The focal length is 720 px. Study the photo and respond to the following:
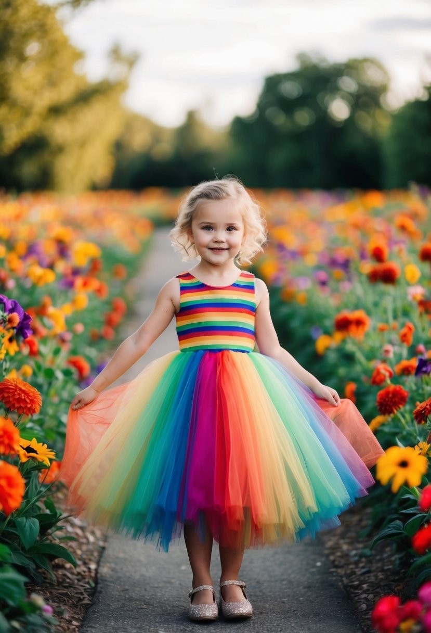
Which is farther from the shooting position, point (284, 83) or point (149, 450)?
point (284, 83)

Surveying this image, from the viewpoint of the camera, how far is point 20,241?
5762 millimetres

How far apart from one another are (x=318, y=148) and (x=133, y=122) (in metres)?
11.9

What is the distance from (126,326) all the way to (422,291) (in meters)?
4.81

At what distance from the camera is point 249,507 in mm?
2383

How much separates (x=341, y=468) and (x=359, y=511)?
4.56ft

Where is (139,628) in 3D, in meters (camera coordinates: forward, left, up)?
(2.46, 0.26, -1.07)

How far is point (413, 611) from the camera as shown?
1648mm

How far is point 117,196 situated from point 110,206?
24.1 ft

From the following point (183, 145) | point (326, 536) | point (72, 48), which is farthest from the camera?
point (183, 145)

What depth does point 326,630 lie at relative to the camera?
2480mm

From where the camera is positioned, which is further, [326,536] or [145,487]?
[326,536]

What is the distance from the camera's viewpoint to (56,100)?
13.8 m

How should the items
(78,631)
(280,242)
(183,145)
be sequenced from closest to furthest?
(78,631) → (280,242) → (183,145)

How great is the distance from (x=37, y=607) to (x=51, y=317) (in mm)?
2460

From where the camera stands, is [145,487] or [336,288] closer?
[145,487]

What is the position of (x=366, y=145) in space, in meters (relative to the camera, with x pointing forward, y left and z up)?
(38.16, -8.04, 9.10)

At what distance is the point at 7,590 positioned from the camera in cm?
183

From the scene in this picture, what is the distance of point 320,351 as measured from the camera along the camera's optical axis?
13.9ft

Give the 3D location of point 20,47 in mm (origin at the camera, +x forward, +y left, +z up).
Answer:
(7766, 2121, 2913)

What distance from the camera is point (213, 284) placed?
2.78 meters

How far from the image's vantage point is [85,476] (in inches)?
99.2

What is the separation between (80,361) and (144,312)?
5.21 m
